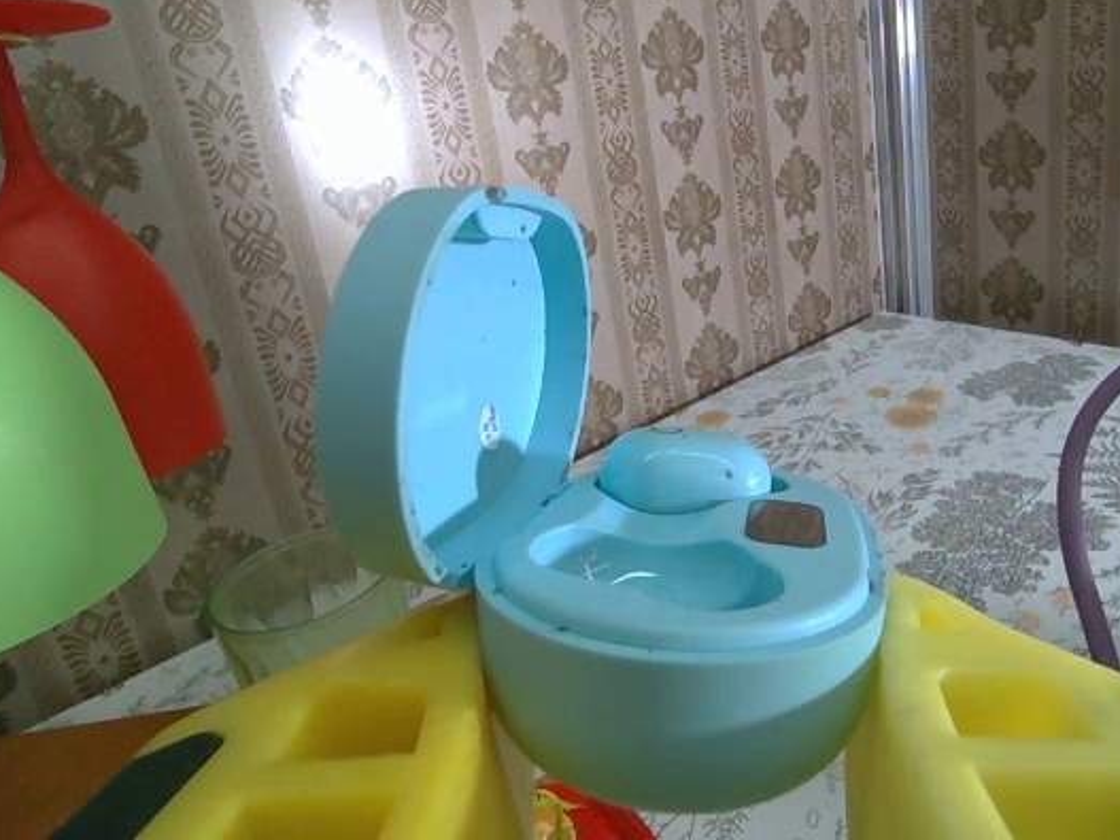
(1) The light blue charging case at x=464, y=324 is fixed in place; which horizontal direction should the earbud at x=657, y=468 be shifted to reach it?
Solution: left
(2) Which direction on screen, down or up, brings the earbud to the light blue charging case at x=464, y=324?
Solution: up
